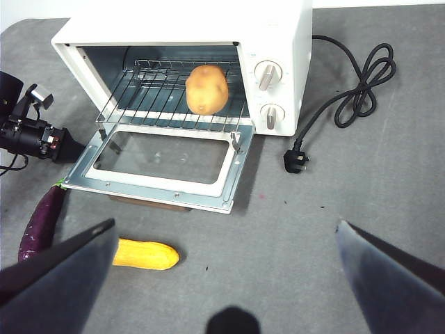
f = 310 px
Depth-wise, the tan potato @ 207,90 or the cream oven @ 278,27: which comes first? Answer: the cream oven
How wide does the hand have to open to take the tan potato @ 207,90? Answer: I'd put it at 6.4 cm.
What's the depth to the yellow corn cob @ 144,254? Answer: It's 42.4 cm away.
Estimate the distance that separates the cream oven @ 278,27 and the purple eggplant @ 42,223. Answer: Approximately 44.4 cm.
